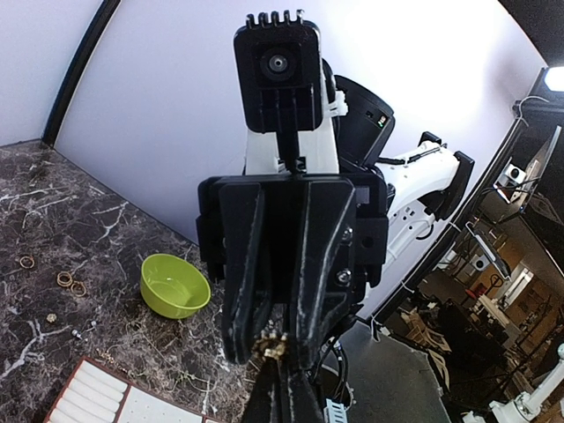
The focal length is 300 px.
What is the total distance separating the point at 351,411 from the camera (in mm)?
436

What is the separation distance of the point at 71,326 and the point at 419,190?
0.458 metres

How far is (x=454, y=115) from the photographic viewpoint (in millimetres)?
592

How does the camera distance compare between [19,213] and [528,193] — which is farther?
[528,193]

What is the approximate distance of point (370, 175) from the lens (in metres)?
0.155

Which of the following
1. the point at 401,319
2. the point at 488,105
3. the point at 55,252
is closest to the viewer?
the point at 55,252

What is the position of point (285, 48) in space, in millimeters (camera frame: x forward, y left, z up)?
(112, -4, 68)

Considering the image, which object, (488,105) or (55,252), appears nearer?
(55,252)

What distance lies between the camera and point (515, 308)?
328.4 cm

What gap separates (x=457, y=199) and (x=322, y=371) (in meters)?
0.382

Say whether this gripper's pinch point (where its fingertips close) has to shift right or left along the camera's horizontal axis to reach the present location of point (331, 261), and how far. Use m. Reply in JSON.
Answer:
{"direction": "right", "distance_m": 0.018}

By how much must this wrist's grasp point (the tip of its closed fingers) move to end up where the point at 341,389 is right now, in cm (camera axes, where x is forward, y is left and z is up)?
(39.0, -12.1, -26.9)

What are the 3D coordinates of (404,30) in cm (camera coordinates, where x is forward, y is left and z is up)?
(54.1, -28.8, 40.2)

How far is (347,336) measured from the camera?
665 mm

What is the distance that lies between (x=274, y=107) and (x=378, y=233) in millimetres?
84

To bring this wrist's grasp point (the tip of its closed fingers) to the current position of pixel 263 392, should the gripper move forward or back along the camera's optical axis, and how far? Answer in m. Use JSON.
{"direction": "back", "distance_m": 0.022}

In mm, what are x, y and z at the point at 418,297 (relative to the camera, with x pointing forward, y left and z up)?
(3634, -1923, -1129)

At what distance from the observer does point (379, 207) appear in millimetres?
153

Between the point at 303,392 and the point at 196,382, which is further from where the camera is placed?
the point at 196,382

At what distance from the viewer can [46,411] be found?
0.192 metres

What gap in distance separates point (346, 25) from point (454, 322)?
3.487 meters

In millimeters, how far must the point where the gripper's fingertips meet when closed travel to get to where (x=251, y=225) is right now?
55

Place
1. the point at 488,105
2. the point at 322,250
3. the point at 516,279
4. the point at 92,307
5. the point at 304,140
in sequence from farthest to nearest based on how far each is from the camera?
the point at 516,279, the point at 488,105, the point at 92,307, the point at 304,140, the point at 322,250

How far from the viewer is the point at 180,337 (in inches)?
15.64

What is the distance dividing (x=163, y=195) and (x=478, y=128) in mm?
776

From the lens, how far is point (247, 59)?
0.115 metres

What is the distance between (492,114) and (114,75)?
3.023 feet
